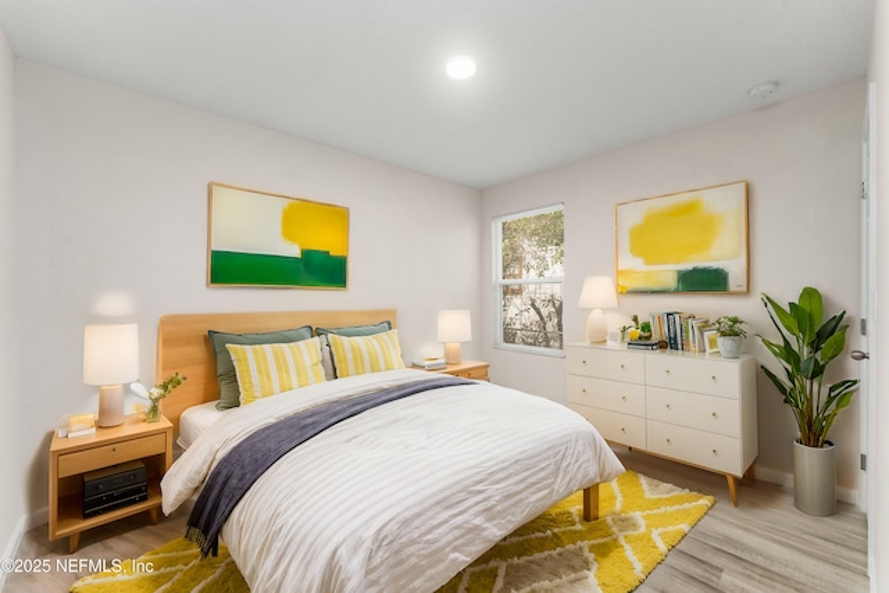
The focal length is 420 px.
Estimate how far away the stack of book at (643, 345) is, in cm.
298.9
